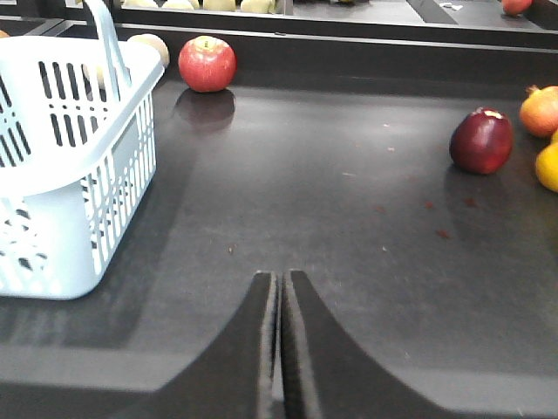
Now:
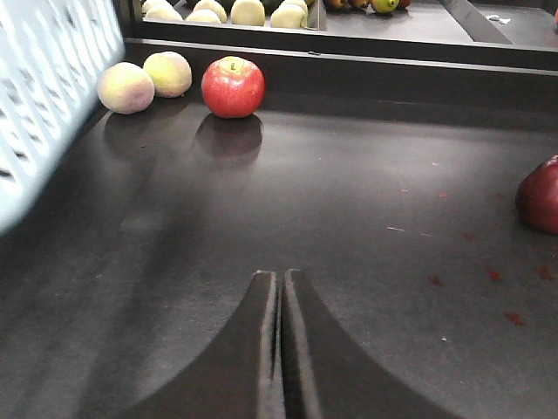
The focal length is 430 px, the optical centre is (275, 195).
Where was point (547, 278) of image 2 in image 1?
[471, 205]
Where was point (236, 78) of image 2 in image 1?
[210, 54]
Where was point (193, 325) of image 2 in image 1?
[180, 246]
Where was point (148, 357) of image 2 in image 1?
[144, 269]
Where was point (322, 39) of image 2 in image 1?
[286, 22]
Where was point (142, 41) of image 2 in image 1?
[122, 25]
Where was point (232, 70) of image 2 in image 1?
[206, 47]
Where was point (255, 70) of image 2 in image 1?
[226, 47]
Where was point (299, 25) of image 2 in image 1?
[267, 11]
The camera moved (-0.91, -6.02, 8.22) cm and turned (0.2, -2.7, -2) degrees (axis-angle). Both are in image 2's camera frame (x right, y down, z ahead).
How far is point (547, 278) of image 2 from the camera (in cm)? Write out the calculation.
Match in image 1: (471, 205)
Lens distortion: small
With the camera's turn undone = (471, 205) rotated by (-0.2, 2.7, 2) degrees = (496, 214)
Shift in y = 214 − 278 = -64 px
Pixels from centre = 214 − 195 = 19 px
Depth = (focal length × move down − pixels from centre × move ahead) ÷ shift = (430 × (-6.02) − 19 × 8.22) ÷ (-64) = (-2588.6 − 156.18) ÷ (-64) = -2744.78 ÷ (-64) = 42.9 cm
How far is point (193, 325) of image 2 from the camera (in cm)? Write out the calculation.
Match in image 1: (180, 246)
Lens distortion: small
With the camera's turn undone = (180, 246) rotated by (-0.2, 2.7, 2) degrees = (199, 244)
Shift in y = 244 − 325 = -81 px
Pixels from centre = 244 − 195 = 49 px
Depth = (focal length × move down − pixels from centre × move ahead) ÷ shift = (430 × (-6.02) − 49 × 8.22) ÷ (-81) = (-2588.6 − 402.78) ÷ (-81) = -2991.38 ÷ (-81) = 36.9 cm
